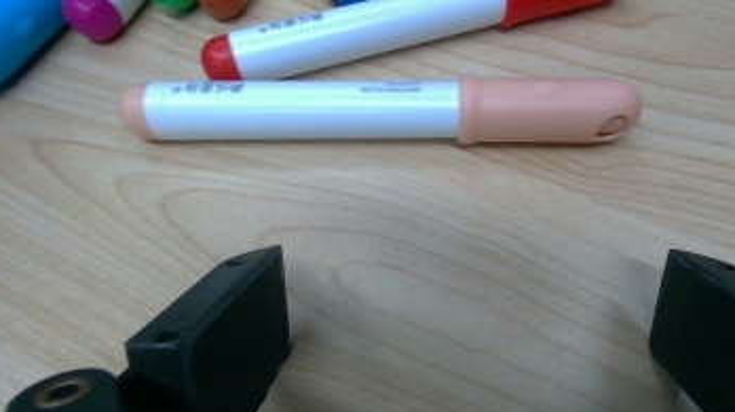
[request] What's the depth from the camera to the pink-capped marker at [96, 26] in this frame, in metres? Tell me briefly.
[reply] It's about 0.141m away.
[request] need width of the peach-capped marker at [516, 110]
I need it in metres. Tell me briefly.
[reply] Just about 0.014m.
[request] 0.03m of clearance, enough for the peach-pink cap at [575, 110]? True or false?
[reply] true
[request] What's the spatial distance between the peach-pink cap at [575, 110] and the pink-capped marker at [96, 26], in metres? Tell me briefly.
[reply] About 0.146m.
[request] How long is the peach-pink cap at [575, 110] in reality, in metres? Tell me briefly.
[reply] 0.046m or so.
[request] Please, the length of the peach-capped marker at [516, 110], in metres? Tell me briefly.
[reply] Roughly 0.133m at its longest.
